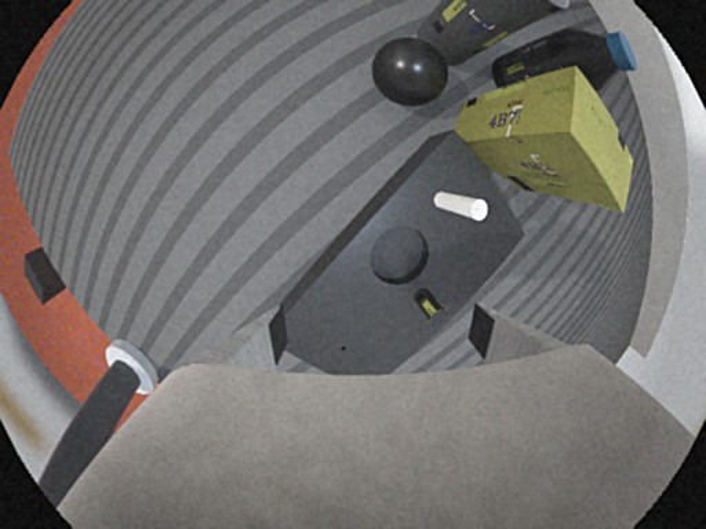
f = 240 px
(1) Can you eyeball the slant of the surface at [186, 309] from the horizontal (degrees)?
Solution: 0 deg
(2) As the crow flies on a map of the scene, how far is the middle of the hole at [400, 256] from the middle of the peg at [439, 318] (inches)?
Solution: 1.5 inches
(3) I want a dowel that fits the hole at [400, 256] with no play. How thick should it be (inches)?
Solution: 1.7 inches
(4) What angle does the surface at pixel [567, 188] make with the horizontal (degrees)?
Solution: 90 deg
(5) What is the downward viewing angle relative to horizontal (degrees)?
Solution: 68 deg
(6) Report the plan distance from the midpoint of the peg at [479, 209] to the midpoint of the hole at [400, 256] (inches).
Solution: 2.0 inches
